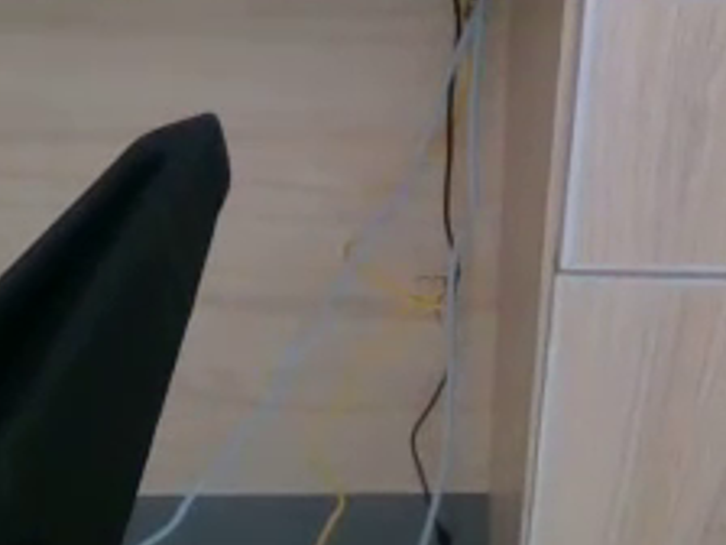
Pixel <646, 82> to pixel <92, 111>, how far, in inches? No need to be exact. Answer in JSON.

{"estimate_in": 28}

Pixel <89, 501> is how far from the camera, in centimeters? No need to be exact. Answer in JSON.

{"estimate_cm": 10}

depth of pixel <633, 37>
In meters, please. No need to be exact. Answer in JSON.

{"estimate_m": 0.36}

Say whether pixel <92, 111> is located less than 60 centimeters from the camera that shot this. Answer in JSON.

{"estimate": false}

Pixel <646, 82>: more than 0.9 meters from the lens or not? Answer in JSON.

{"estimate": false}

